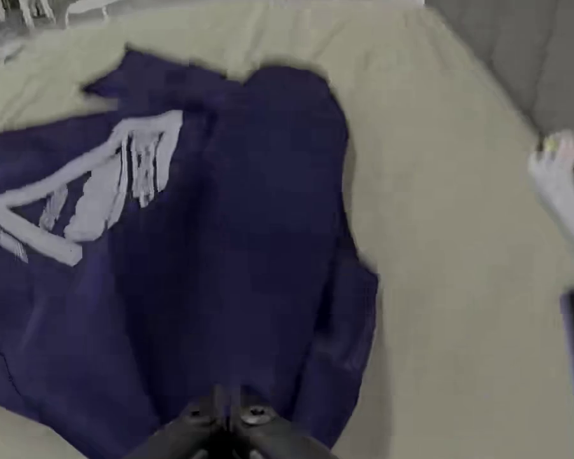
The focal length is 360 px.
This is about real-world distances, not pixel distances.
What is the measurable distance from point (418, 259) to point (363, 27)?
1.870ft

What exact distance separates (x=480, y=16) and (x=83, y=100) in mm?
693

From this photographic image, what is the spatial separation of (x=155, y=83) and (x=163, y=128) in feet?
0.418

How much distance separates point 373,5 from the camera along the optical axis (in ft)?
2.578

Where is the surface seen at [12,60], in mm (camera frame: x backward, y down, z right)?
(-759, -499, -766)

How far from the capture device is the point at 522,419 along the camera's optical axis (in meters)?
0.195

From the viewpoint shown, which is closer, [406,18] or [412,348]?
[412,348]

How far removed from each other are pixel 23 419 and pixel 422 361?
0.292 metres

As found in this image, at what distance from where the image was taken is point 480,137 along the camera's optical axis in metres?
0.390

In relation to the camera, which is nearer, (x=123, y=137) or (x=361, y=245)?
(x=361, y=245)

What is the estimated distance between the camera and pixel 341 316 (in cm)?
24.4

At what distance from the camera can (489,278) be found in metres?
0.268

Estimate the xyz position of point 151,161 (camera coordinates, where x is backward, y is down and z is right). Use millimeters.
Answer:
(-354, -71, -140)

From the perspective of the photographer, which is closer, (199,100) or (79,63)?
(199,100)

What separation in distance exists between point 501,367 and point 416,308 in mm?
79

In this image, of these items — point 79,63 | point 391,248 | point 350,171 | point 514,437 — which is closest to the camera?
point 514,437

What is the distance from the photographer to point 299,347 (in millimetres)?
224

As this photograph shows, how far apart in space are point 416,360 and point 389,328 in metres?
0.030

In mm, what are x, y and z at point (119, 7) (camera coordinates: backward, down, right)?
(-3207, -2474, -1750)

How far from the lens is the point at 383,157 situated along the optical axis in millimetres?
359

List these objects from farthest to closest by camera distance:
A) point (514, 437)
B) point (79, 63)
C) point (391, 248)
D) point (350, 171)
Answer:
point (79, 63) > point (350, 171) > point (391, 248) > point (514, 437)

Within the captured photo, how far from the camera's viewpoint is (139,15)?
85.3 cm

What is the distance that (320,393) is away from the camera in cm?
20.7
